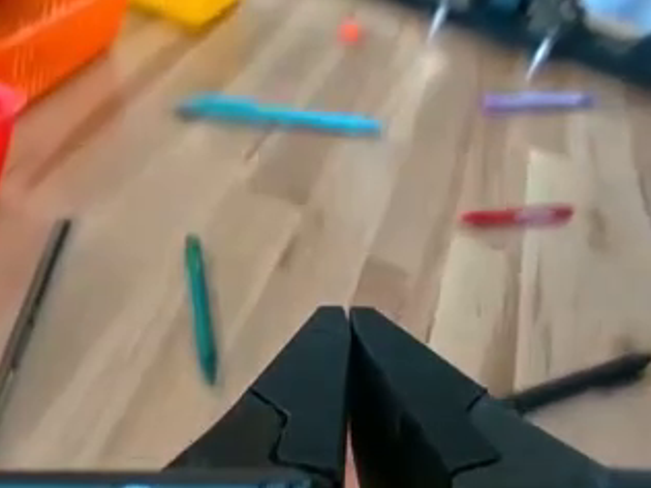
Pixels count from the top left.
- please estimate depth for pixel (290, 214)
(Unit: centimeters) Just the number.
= 38.4
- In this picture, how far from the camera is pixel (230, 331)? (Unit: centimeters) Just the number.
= 30.8
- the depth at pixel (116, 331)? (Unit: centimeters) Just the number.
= 29.2
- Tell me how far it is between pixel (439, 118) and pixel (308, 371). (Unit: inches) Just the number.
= 17.9
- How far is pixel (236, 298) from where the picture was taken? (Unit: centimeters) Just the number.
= 32.5
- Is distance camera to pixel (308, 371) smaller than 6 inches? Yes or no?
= Yes.
